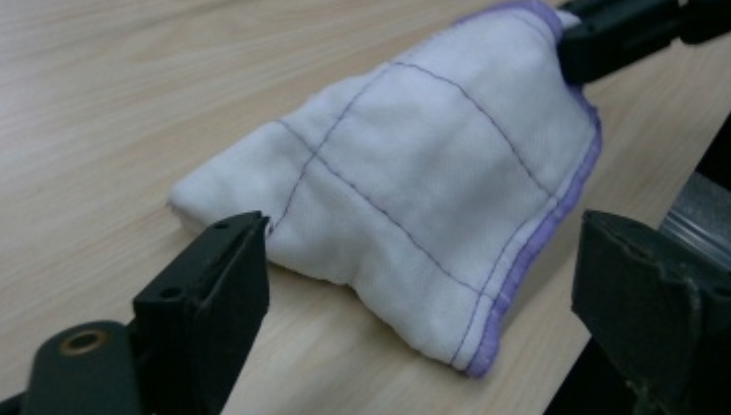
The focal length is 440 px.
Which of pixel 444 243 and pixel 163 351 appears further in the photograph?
pixel 444 243

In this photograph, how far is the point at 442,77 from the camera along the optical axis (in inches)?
5.99

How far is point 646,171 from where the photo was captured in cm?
24.4

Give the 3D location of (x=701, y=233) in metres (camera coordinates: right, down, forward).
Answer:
(0.822, 0.064, 1.028)

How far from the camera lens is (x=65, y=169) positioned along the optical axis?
179 mm

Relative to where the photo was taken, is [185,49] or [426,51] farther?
[185,49]

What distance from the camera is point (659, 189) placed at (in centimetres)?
23.6

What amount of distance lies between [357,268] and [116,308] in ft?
0.263

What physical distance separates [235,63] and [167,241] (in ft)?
0.383

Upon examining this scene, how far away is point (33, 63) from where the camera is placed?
21.4cm

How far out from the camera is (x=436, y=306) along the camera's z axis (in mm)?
154

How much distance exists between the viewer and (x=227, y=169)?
0.158 meters

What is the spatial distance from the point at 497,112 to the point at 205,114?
0.445ft

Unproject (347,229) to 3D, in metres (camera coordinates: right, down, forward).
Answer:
(-0.006, 0.007, 0.150)

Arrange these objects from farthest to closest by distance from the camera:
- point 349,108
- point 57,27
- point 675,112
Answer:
point 675,112 → point 57,27 → point 349,108

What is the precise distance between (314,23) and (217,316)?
0.808 feet

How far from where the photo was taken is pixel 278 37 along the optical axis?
0.263m

